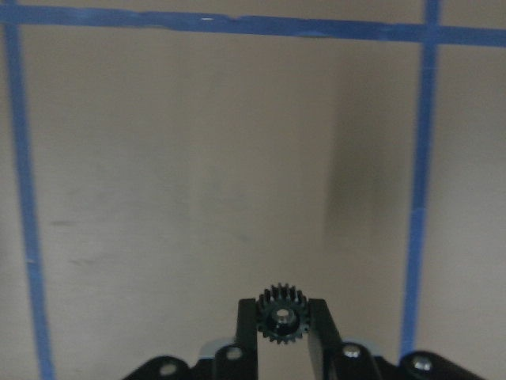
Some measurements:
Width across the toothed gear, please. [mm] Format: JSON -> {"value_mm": 19}
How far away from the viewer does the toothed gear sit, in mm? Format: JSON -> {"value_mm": 142}
